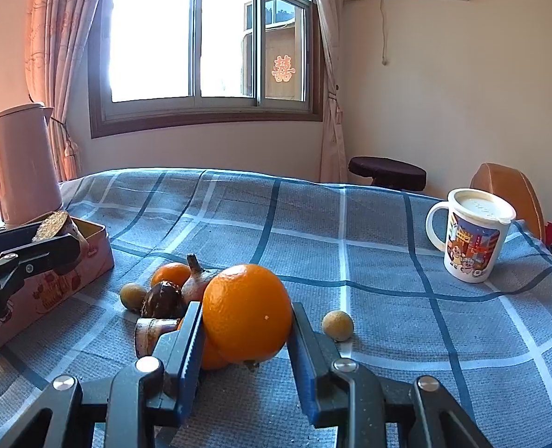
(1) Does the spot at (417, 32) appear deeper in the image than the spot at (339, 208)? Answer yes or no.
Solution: Yes.
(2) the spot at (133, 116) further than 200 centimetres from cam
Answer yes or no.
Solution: No.
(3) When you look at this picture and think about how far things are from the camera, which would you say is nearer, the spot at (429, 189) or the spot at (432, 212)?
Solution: The spot at (432, 212).
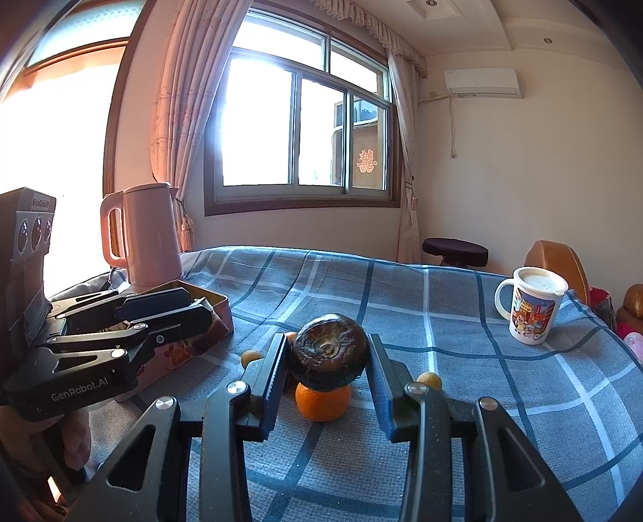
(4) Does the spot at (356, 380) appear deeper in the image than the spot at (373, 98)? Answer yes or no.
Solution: No.
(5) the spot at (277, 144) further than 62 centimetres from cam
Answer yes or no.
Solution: Yes.
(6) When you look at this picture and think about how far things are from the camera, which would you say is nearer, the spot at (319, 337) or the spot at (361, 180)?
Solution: The spot at (319, 337).
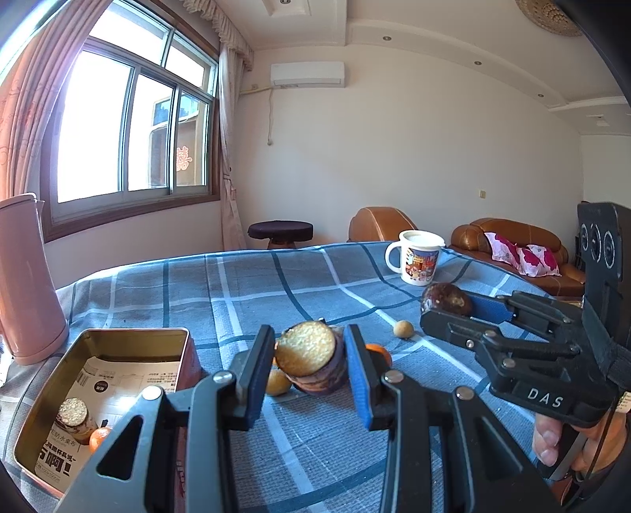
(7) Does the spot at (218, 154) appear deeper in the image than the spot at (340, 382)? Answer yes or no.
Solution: Yes.
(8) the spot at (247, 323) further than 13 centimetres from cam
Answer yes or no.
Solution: Yes.
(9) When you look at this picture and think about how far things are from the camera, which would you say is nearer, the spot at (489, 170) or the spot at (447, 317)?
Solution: The spot at (447, 317).
